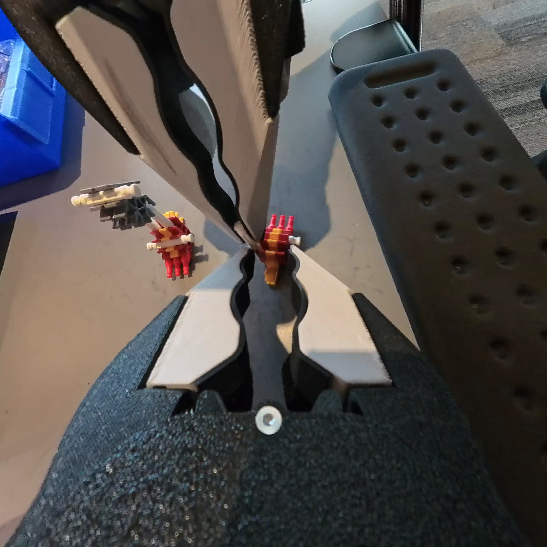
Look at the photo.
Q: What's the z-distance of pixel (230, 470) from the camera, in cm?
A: 4.4cm
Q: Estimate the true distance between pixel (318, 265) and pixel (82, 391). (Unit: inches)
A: 7.0in
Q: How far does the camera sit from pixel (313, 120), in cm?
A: 19.6cm
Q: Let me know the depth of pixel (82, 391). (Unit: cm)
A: 15.6cm
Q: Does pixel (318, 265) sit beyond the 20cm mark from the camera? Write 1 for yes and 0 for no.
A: 0
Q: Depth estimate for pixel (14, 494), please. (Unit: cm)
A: 14.3cm
